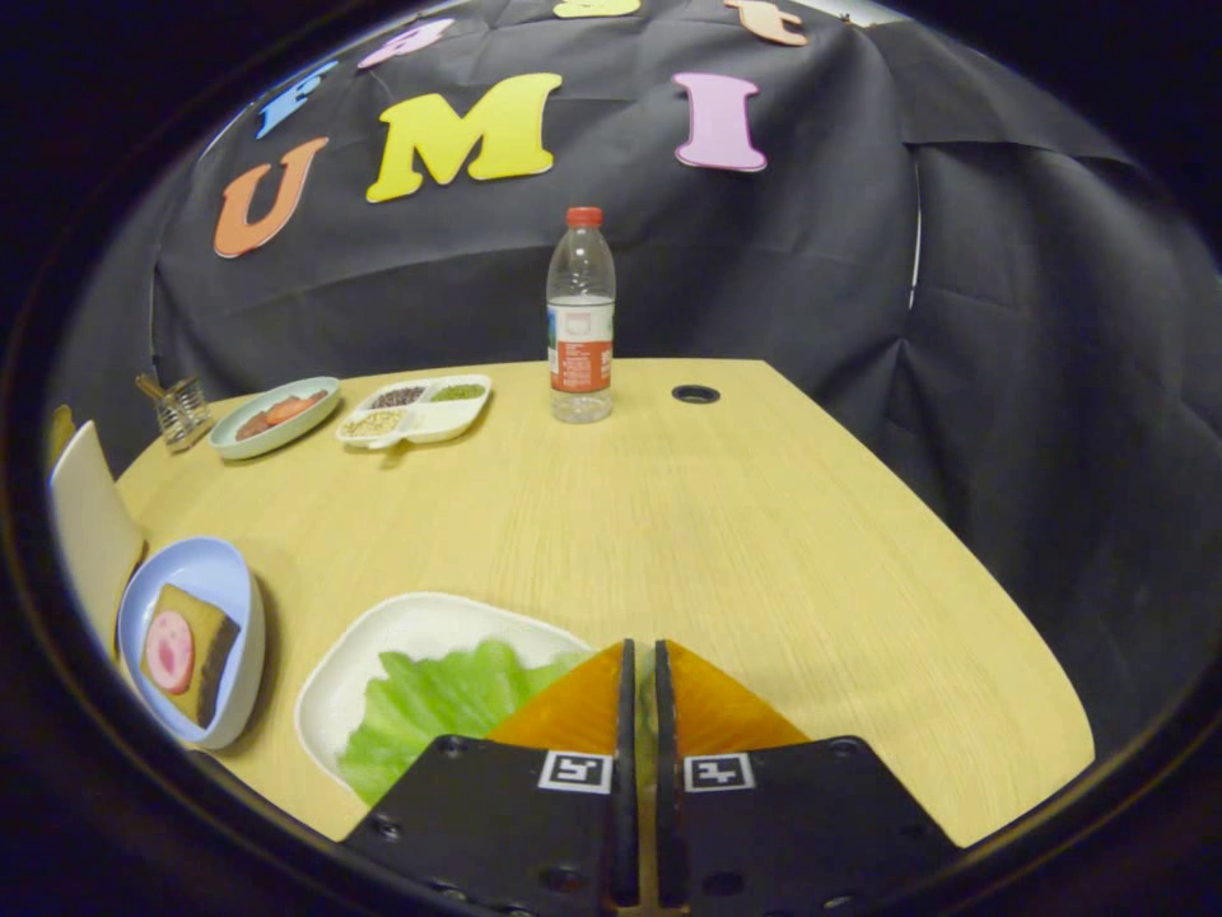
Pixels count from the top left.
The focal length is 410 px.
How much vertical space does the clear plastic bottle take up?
212 mm
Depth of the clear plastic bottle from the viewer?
327 mm
